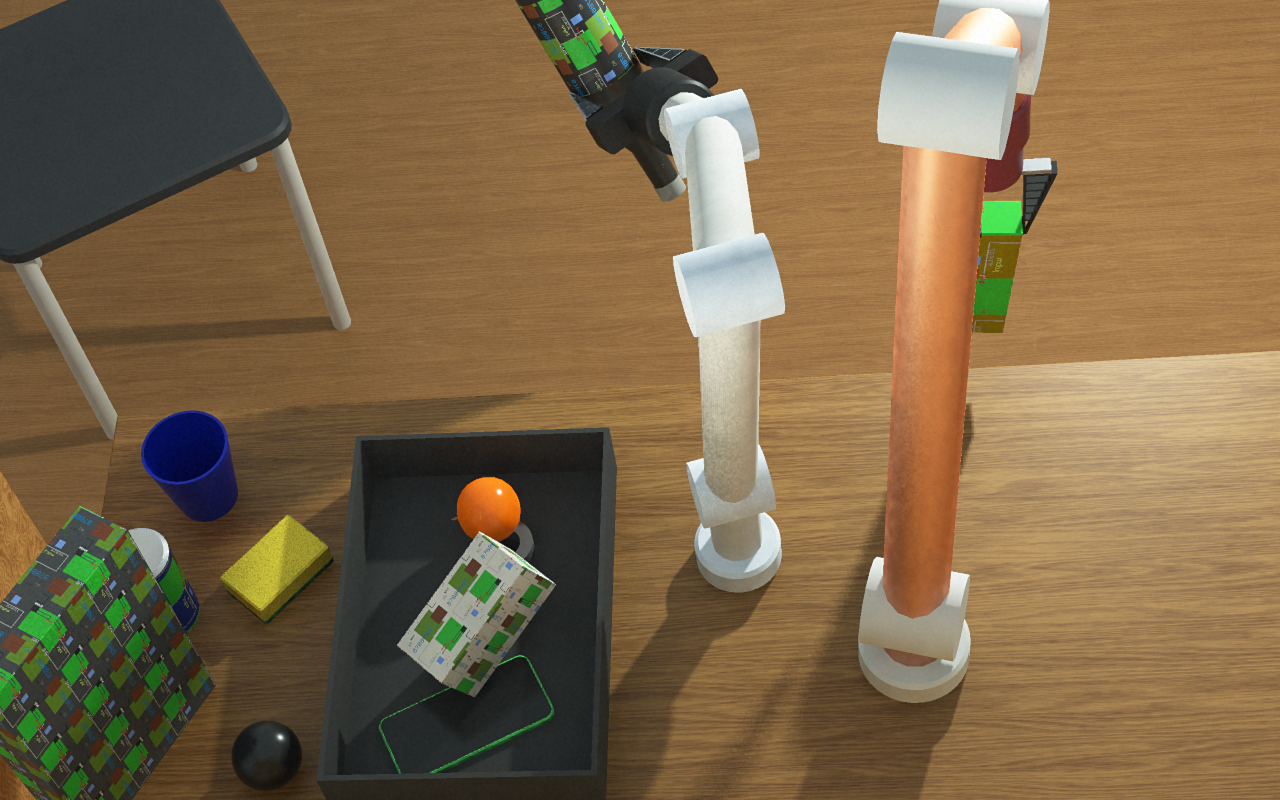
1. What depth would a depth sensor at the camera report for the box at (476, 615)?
That's 2.03 meters.
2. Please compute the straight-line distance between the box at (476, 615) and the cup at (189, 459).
roughly 0.41 meters
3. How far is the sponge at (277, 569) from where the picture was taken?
Its depth is about 2.17 meters.
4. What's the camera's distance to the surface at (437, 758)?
Roughly 2.05 meters from the viewpoint.
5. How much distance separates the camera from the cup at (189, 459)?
The camera is 2.26 meters from the cup at (189, 459).
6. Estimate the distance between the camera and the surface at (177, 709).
It's 2.08 meters away.
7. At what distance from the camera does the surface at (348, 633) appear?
The camera is 2.11 meters from the surface at (348, 633).
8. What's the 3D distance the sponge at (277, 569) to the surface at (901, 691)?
About 0.64 meters apart.
